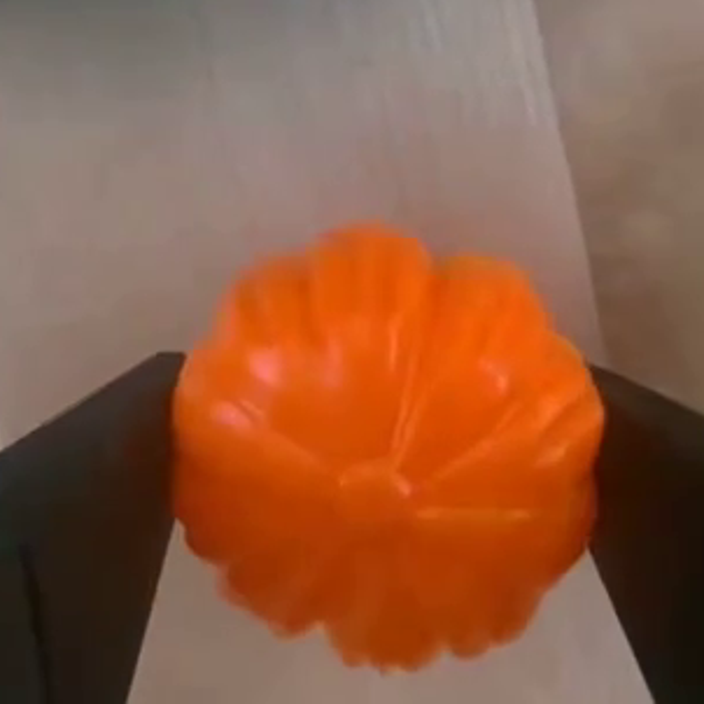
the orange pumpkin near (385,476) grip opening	0.050 m
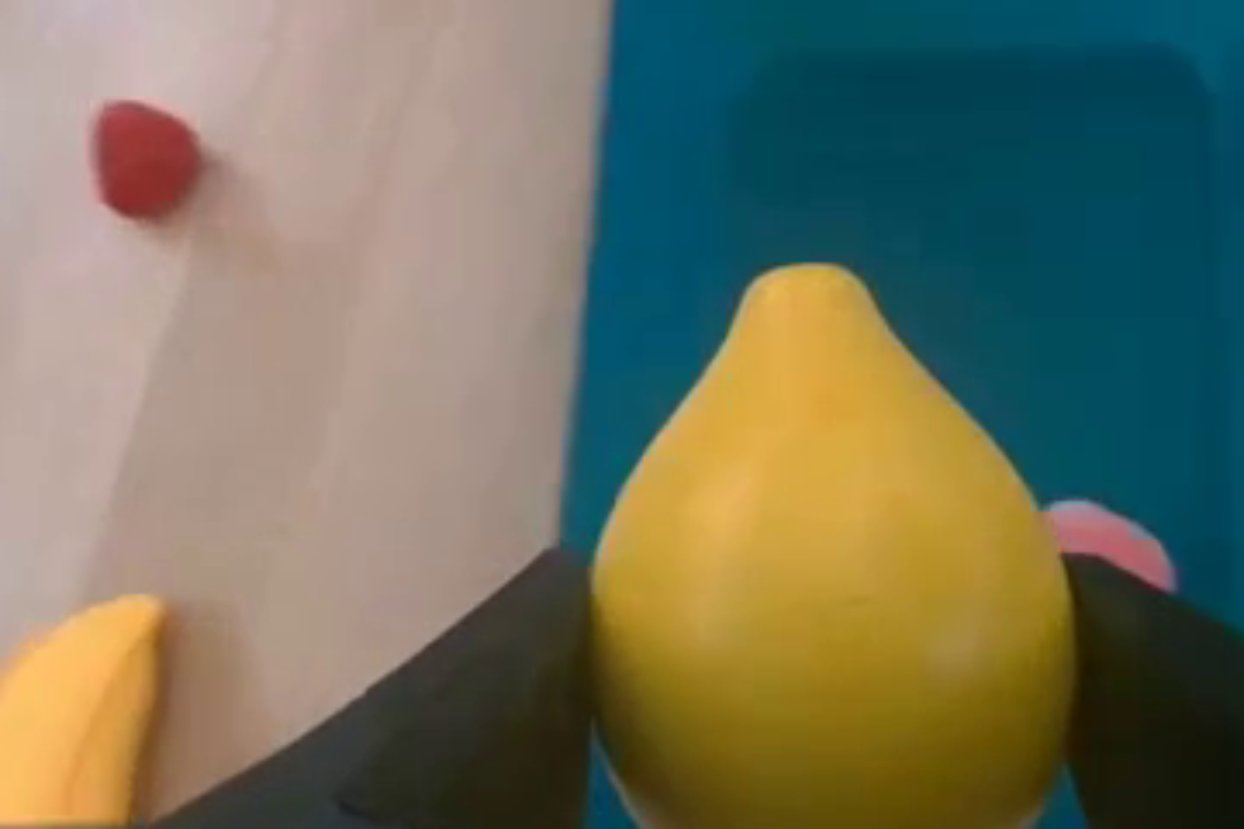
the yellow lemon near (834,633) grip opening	0.045 m
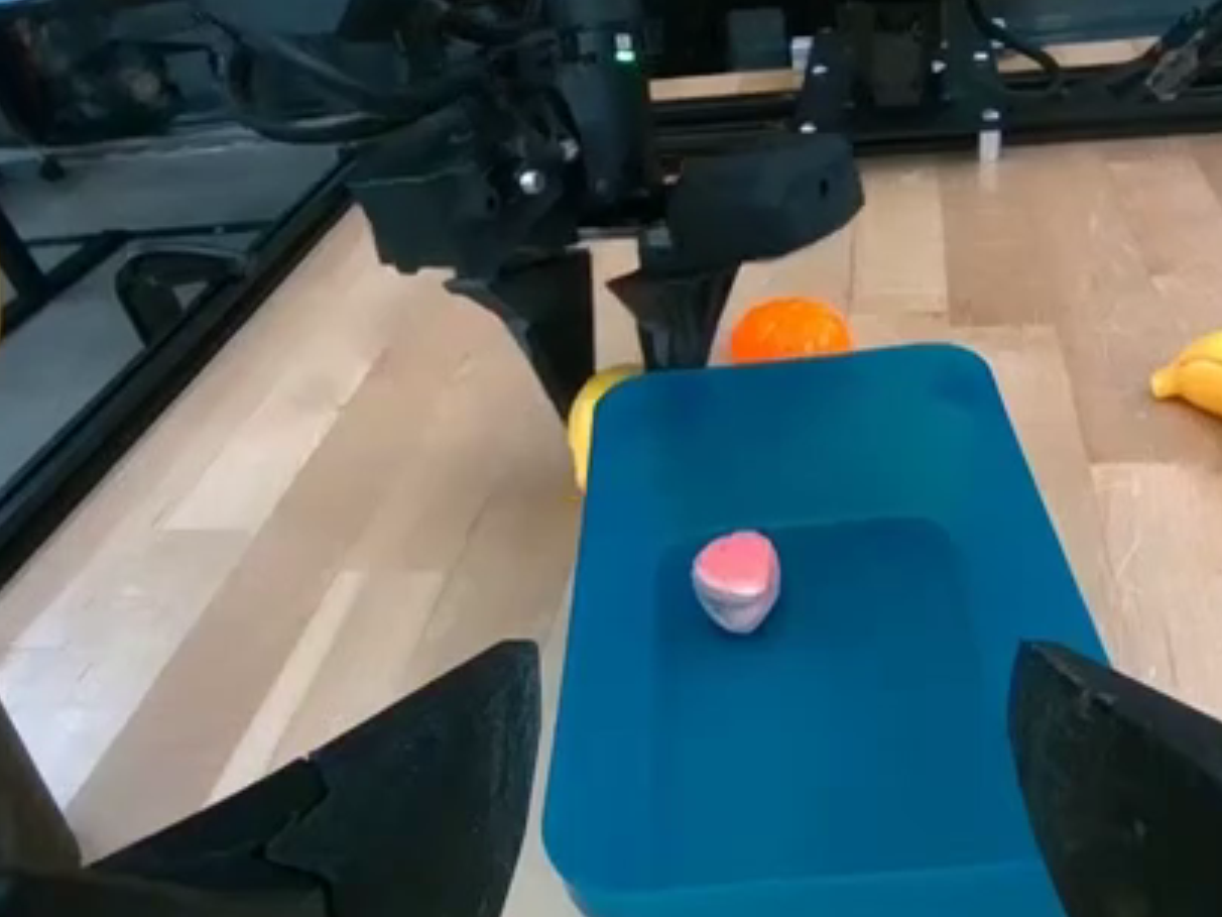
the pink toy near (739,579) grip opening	0.027 m
